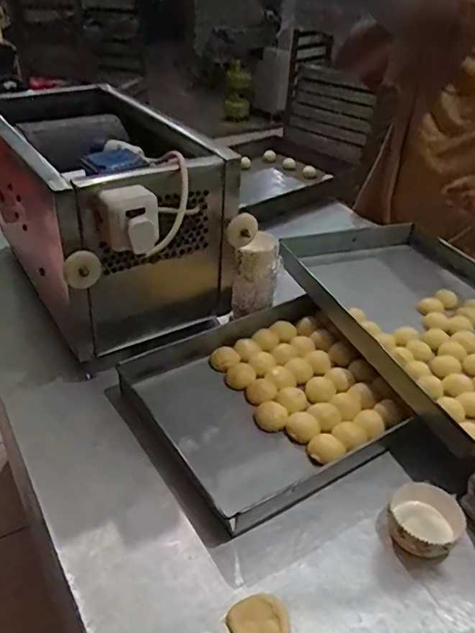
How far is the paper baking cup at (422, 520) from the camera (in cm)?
69.8
